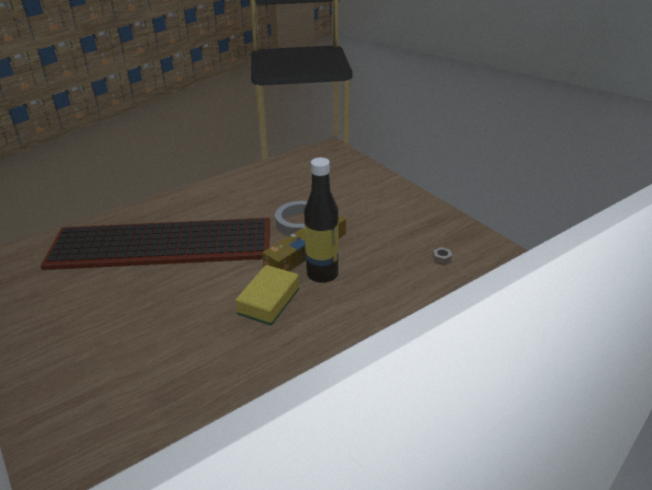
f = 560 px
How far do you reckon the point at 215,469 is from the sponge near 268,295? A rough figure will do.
About 63 cm.
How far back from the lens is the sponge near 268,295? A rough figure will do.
About 95 cm.
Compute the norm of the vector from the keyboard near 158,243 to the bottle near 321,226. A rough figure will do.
About 36 cm.
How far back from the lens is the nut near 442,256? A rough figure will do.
About 106 cm.
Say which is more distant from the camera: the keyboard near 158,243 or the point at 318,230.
The keyboard near 158,243.
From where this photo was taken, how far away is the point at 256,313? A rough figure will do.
About 94 cm.
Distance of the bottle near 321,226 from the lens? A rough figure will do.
About 95 cm.
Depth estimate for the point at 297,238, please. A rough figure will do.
About 108 cm.
